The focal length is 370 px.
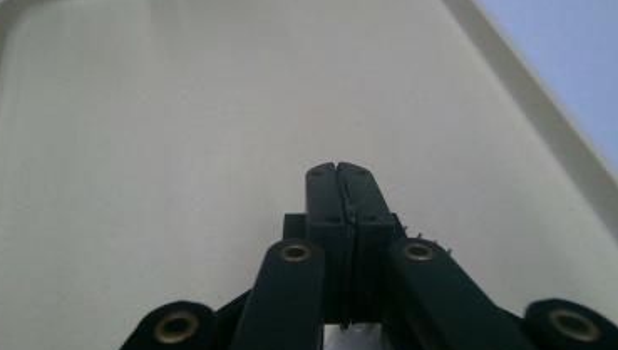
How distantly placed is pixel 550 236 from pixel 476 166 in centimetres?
4.0

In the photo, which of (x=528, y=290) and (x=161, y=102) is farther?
(x=161, y=102)

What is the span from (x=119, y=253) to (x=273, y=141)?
8.1 centimetres

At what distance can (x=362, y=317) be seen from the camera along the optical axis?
8.0cm

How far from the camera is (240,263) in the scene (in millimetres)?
144

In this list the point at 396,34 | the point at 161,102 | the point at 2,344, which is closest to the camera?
the point at 2,344

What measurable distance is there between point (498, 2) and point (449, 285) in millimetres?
219

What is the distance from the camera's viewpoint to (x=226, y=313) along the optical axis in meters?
0.064

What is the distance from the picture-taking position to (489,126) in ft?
0.566

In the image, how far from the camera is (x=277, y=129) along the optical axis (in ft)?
0.572

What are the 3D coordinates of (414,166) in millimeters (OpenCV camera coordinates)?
(47, -4, 163)

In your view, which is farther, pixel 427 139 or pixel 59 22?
pixel 59 22

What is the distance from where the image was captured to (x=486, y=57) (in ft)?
0.626

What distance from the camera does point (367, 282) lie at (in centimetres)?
7.8

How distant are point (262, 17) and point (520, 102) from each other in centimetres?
14.7

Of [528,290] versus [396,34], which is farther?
[396,34]

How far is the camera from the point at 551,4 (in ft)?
0.710

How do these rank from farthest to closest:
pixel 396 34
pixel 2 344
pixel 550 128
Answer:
1. pixel 396 34
2. pixel 550 128
3. pixel 2 344

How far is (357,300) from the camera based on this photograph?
0.079 metres

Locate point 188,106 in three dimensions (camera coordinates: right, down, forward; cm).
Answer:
(-6.1, -3.5, 18.2)

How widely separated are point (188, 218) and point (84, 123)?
0.079 metres

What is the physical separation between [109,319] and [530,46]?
242mm

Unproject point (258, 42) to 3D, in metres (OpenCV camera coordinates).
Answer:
(-0.028, -0.075, 0.203)
